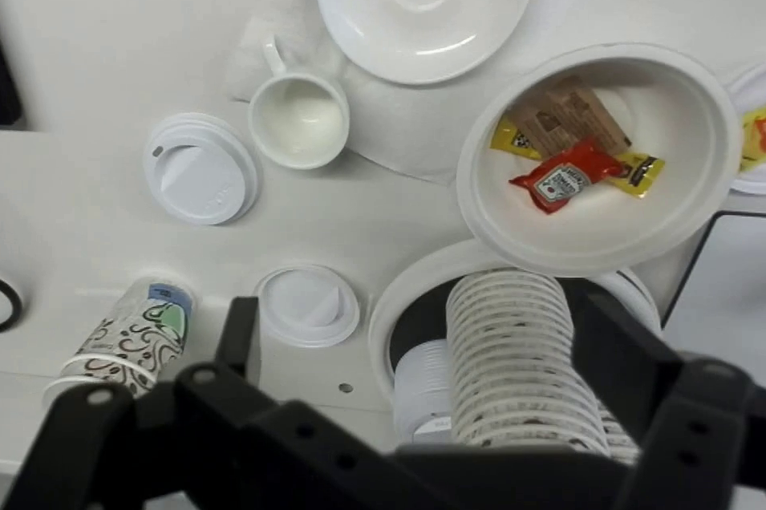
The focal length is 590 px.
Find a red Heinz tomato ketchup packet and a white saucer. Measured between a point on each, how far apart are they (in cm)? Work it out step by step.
Red Heinz tomato ketchup packet: pixel (581, 167), depth ≈ 36.8 cm
White saucer: pixel (421, 6), depth ≈ 34.8 cm
Offset in the image plane ≈ 13.9 cm
Depth offset = 36.8 − 34.8 = 2.0 cm
Straight-line distance = √(offset in the image plane² + depth offset²) = √(13.9² + 2.0²) = 14.0 cm
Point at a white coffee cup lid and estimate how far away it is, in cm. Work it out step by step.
Pixel: (200, 167)
Edge pixels: (181, 113), (218, 224)
Apparent size = √((218 − 181)² + (224 − 113)²) = 117 px
Real size ≈ 9.0 cm
Distance = focal length × real size / apparent size = 590 × 9.0 / 117 = 45.4 cm
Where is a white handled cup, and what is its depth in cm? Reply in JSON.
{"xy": [300, 103], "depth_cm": 39.1}
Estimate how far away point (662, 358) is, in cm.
12.5
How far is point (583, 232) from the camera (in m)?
0.401
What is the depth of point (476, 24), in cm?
34.6
